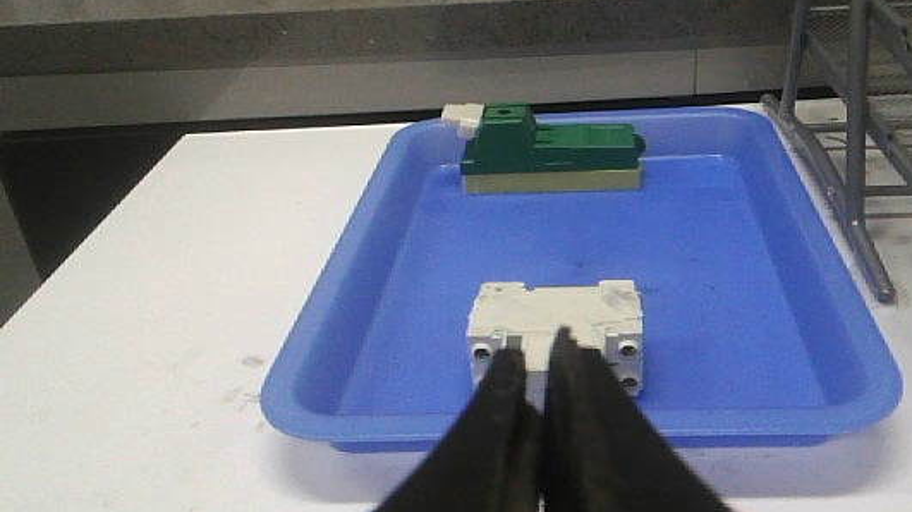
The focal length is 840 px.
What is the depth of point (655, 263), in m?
0.469
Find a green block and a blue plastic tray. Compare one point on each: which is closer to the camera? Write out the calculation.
Green block: pixel (552, 157), depth ≈ 54.4 cm
Blue plastic tray: pixel (826, 375), depth ≈ 36.8 cm
Compare the depths: 36.8 < 54.4
Closer: blue plastic tray
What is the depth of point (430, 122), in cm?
59.3
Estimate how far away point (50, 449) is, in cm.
36.9
